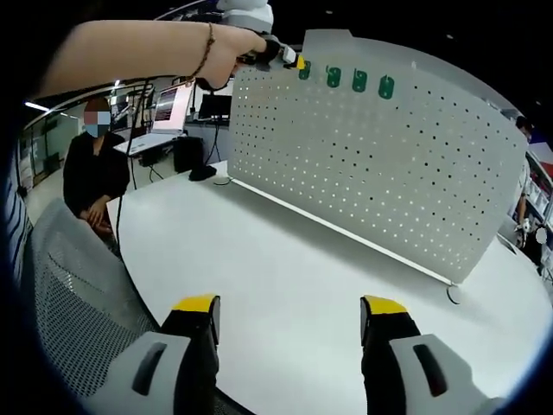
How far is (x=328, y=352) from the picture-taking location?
0.561ft

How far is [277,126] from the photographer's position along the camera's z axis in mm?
386

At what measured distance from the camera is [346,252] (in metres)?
0.34

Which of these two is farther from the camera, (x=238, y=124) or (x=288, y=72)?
(x=238, y=124)

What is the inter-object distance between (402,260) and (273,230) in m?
0.29

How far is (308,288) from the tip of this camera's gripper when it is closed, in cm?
14.5

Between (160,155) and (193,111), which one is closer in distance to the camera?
(160,155)

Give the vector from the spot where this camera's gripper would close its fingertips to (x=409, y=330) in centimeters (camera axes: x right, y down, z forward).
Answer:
(4.6, 0.0, -7.1)

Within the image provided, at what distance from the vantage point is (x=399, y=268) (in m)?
0.31

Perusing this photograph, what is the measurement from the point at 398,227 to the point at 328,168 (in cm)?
18.8

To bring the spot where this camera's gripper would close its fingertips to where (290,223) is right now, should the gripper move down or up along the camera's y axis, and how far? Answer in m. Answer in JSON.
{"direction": "up", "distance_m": 0.031}

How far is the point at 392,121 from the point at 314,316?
33.3 cm

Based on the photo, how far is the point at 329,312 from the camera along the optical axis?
22.4 cm

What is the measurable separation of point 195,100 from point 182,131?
4.90 metres

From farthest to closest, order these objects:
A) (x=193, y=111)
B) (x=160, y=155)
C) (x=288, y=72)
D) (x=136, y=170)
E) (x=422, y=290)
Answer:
(x=193, y=111), (x=160, y=155), (x=136, y=170), (x=288, y=72), (x=422, y=290)

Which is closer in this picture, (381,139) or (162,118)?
(381,139)

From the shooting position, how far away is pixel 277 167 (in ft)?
1.42

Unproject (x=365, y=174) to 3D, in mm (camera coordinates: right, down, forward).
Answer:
(149, -72, 317)

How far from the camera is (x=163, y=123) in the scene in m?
0.64

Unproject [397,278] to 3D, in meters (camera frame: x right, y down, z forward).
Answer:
(0.211, 0.127, 0.285)

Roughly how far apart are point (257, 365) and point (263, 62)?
0.39 m

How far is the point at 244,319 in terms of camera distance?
200mm

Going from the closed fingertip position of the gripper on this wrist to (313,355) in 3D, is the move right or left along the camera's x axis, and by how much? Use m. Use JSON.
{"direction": "right", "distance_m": 0.020}

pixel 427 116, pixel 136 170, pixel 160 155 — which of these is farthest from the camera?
pixel 160 155

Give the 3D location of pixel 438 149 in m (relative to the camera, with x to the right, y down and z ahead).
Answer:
(0.257, -0.107, 0.217)

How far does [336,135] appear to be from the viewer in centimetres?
32.1

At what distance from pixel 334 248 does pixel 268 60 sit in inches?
13.58
